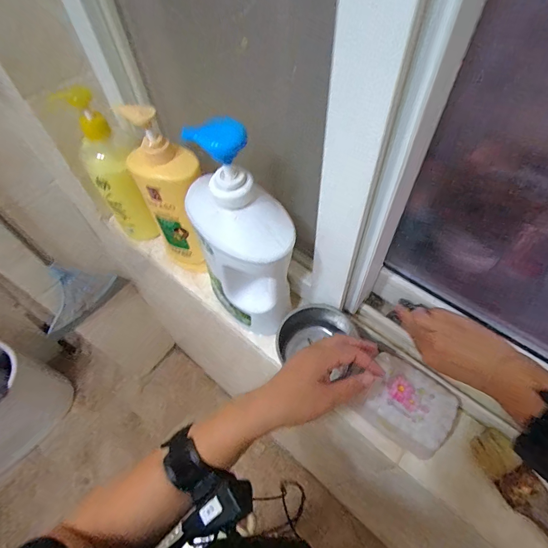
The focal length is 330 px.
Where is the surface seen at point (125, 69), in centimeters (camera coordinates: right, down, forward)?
(-19.6, -27.0, 43.5)

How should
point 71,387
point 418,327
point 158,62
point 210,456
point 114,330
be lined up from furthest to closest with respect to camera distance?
point 71,387
point 114,330
point 158,62
point 418,327
point 210,456

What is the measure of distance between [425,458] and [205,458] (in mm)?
265

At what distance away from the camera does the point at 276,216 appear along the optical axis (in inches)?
13.13

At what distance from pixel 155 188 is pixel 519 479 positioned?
52.8 cm

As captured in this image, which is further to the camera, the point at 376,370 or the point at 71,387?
the point at 71,387

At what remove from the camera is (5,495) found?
136.2 cm

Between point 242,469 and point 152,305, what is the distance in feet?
2.20

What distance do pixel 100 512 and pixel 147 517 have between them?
0.04m

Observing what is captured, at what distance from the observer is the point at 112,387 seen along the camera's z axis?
1.45 metres

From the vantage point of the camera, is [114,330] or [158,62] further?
[114,330]

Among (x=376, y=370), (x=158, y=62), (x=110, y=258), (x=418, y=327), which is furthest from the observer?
(x=110, y=258)

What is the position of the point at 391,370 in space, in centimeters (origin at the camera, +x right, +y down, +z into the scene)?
(14.5, 11.9, 40.5)

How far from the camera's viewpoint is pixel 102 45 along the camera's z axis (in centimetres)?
40.6

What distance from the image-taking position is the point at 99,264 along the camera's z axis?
0.96 meters

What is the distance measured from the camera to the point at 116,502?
0.30 meters

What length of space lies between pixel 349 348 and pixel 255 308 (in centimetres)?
14.1

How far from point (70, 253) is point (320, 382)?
88.2 centimetres

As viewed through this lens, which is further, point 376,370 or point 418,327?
point 418,327

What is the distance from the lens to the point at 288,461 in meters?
1.15

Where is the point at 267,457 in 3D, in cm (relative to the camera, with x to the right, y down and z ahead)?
(-2.3, 63.9, 115.1)

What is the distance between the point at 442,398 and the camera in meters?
0.38

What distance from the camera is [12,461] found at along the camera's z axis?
4.574ft
